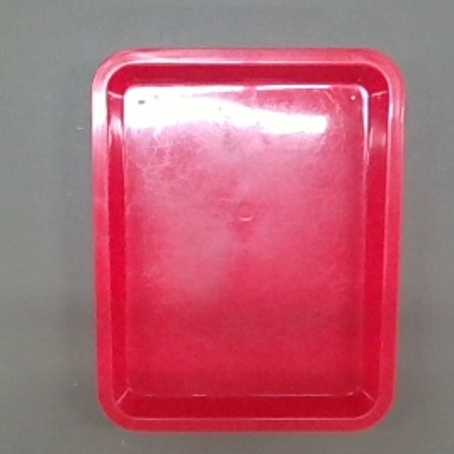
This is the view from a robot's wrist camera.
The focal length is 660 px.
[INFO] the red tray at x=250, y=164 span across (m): 0.262
